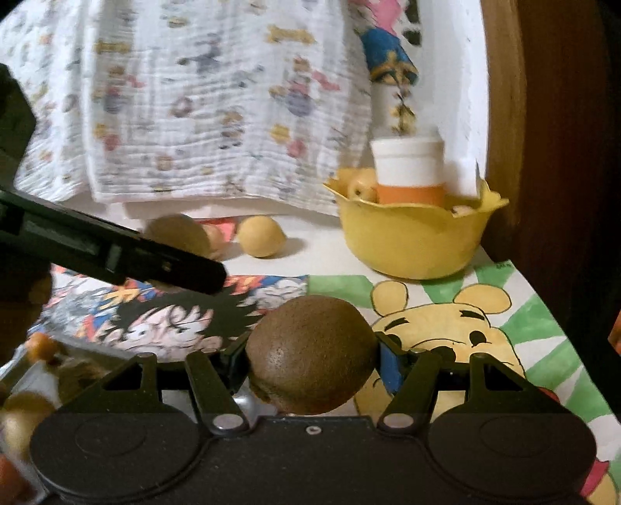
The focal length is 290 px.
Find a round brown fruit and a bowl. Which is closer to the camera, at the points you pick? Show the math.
Round brown fruit: at (311, 351), depth ≈ 10.7 cm
Bowl: at (404, 241), depth ≈ 27.3 cm
Compare the depths: 10.7 < 27.3
Answer: round brown fruit
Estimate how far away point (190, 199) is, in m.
0.43
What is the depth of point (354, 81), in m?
0.33
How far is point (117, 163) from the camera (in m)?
0.37
